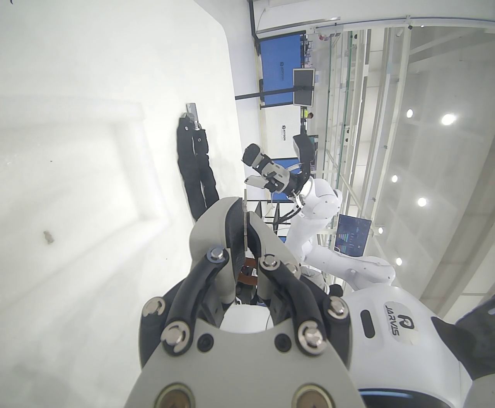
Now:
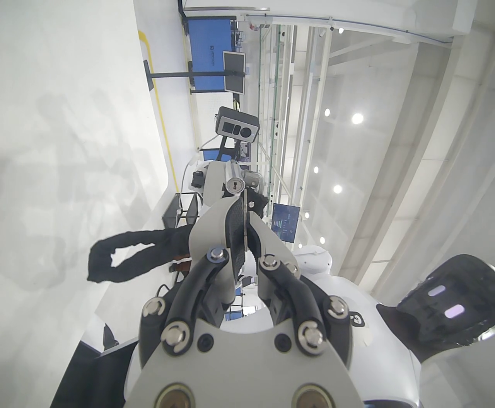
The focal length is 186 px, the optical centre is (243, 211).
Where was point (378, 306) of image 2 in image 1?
[433, 318]
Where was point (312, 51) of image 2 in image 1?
[389, 51]
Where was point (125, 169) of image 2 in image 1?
[221, 184]
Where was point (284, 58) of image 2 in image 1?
[357, 60]
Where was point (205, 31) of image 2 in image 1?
[276, 49]
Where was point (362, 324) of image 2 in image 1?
[412, 327]
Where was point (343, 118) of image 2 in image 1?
[430, 119]
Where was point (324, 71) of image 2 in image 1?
[403, 71]
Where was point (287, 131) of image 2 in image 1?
[360, 137]
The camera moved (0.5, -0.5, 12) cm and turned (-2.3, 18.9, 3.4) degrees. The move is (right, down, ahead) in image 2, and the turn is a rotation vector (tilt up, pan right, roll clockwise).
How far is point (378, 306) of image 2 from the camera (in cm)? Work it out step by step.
Same point in image 1: (433, 318)
Lens distortion: too large to triangulate
Depth ≈ 40.1 cm
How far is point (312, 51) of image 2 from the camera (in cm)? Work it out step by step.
Same point in image 1: (389, 51)
Lens distortion: too large to triangulate
Depth ≈ 387.2 cm
